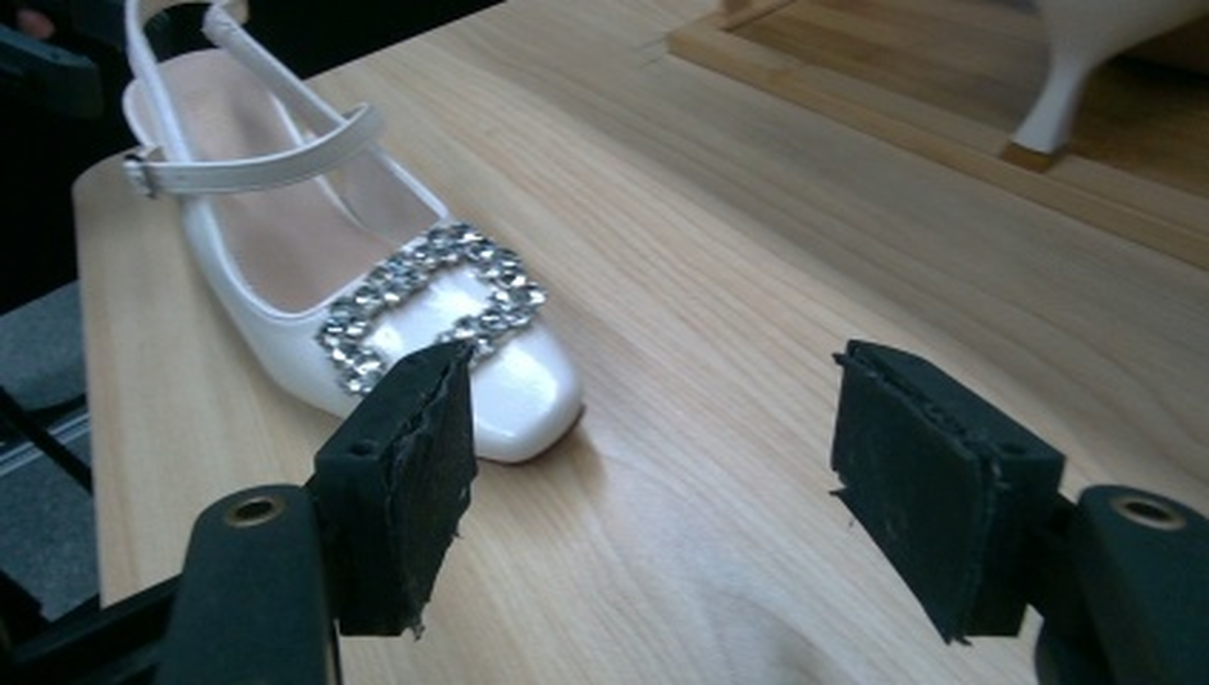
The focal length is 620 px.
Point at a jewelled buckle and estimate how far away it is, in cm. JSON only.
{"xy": [451, 246], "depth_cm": 17.6}
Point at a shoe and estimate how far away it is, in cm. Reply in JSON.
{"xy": [346, 292], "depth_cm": 17.1}
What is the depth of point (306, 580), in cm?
5.4
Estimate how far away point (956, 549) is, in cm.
7.0
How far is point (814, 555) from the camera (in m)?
0.149
